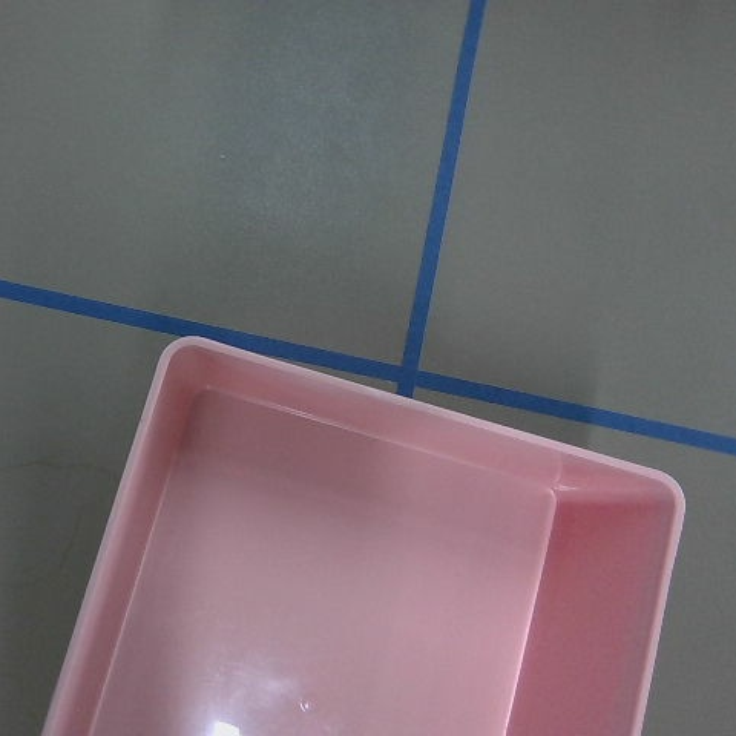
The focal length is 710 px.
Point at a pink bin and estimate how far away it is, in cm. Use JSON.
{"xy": [345, 558], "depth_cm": 40.5}
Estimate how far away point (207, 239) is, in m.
0.43
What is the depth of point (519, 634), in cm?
40.4
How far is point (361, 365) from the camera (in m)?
0.42
